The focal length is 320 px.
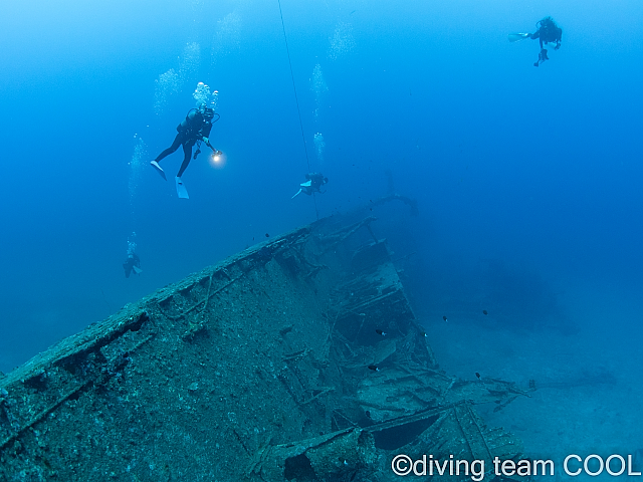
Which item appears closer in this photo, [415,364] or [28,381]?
[28,381]

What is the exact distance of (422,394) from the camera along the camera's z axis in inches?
317

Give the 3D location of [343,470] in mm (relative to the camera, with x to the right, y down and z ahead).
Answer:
(241, 2564, 3578)

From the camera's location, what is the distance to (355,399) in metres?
7.64

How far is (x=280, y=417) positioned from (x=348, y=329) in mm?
5981

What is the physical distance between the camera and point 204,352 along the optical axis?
4.78 m

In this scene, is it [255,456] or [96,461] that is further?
[255,456]

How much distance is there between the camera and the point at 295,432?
17.8ft

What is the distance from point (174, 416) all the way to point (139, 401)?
50 centimetres

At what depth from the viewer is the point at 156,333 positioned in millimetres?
4160

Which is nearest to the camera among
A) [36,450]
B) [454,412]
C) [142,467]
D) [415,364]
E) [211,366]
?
[36,450]

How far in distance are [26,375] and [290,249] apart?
716cm

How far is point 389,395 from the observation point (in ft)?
26.0

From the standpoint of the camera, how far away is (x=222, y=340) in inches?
208

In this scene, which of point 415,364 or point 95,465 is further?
point 415,364

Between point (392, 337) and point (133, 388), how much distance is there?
869cm

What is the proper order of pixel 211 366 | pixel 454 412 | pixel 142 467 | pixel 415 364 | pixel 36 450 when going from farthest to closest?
pixel 415 364, pixel 454 412, pixel 211 366, pixel 142 467, pixel 36 450

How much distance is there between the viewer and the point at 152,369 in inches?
151

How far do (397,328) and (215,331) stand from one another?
737 cm

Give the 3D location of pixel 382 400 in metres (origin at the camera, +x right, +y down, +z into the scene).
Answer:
(1.47, 3.84, 7.72)

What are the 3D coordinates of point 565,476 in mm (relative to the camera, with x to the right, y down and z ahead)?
(7606, 7355, 10000)

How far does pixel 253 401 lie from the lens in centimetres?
503

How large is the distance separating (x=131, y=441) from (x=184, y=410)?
2.37 ft
